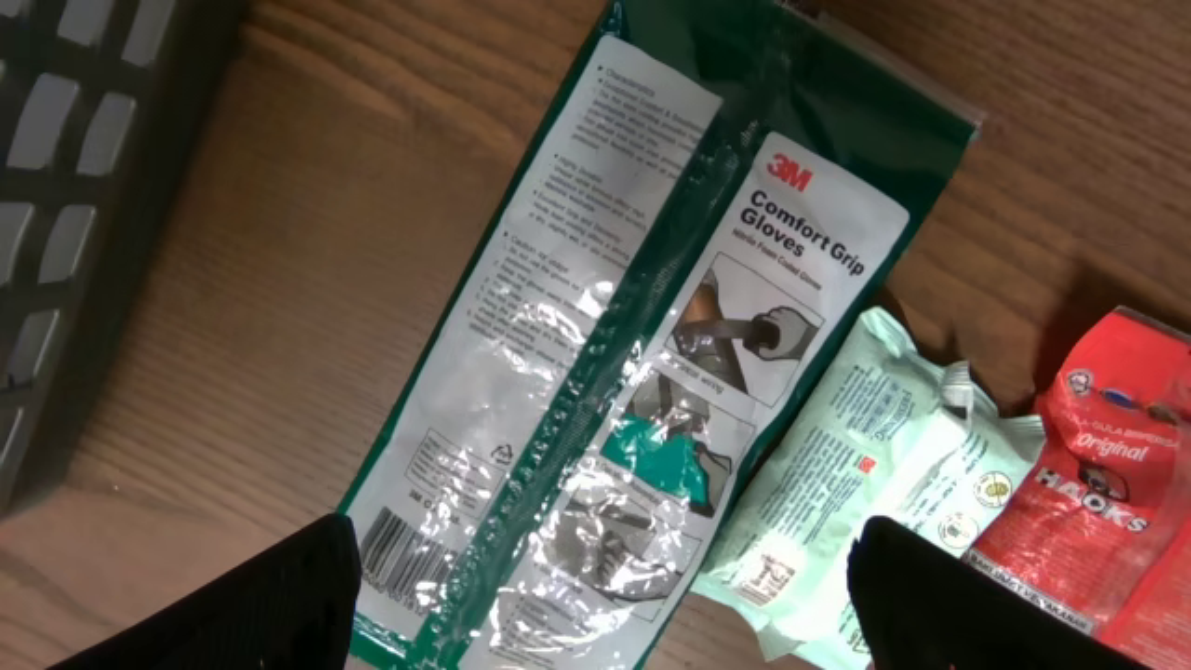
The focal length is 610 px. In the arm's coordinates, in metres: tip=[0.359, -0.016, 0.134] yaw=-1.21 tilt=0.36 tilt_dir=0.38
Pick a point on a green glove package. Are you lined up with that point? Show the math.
Green glove package: at (741, 159)
Going straight down, the gripper lands at: (600, 393)
Offset right in the image ≈ 0.048 m
Offset up in the image ≈ 0.085 m
Image right, in the arm's axes = (cos(yaw), sin(yaw)) = (cos(-1.21), sin(-1.21)) = (0.353, -0.936)
Image up, in the arm's axes = (-sin(yaw), cos(yaw)) = (0.936, 0.353)
Move = offset right × image right + offset up × image up = 0.048 × (0.353, -0.936) + 0.085 × (0.936, 0.353) = (0.097, -0.015) m
Target = tip + move = (0.359, -0.016) + (0.097, -0.015) = (0.456, -0.031) m
Distance to move = √(0.097² + (-0.015)²) = 0.098 m
Lined up (within 0.02 m)? 0.098 ≥ 0.02, so no
